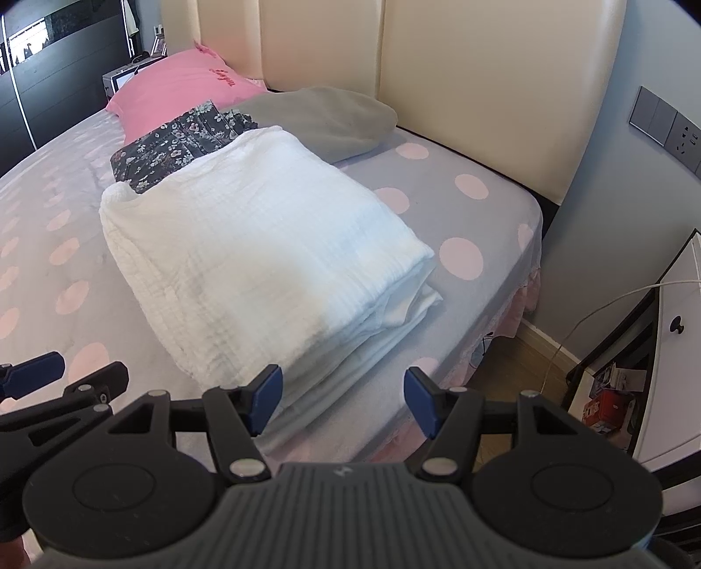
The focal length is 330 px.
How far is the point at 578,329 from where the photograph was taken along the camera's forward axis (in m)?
0.725

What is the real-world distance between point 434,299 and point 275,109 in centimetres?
50.0

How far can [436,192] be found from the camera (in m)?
0.530

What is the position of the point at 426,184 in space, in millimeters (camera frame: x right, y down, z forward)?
(141, -195, 544)

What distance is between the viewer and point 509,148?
545mm

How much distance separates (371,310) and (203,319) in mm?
137

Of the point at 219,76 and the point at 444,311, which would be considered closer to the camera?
the point at 444,311

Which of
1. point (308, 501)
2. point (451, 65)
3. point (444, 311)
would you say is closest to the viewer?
point (308, 501)

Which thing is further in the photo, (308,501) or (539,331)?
(539,331)

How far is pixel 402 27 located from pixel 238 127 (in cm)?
41.2

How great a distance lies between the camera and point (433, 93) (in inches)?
22.91

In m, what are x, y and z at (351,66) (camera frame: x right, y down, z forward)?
(0.013, -0.561, 0.664)

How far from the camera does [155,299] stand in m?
0.244

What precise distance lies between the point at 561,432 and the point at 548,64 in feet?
2.012

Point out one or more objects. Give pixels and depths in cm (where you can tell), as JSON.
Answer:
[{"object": "folded white textured garment", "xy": [263, 249], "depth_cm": 26.5}, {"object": "white cabinet", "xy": [674, 350]}, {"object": "grey cloth", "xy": [324, 118], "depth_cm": 57.4}, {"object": "pink pillow", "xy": [175, 92], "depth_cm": 67.3}, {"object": "folded dark floral garment", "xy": [175, 140], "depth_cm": 46.3}]

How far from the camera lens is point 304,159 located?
0.329 m

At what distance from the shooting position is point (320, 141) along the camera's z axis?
541 mm

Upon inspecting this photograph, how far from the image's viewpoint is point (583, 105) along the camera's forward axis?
381mm
